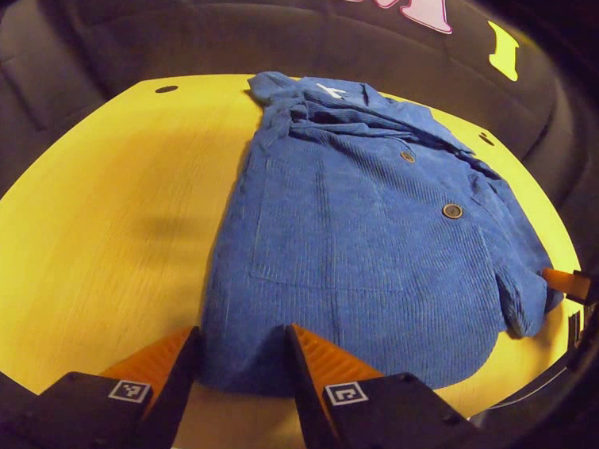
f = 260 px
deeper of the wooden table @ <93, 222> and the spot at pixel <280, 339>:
The wooden table @ <93, 222>
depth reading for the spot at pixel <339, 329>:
156 millimeters
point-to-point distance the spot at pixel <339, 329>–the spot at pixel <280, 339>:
40 millimeters
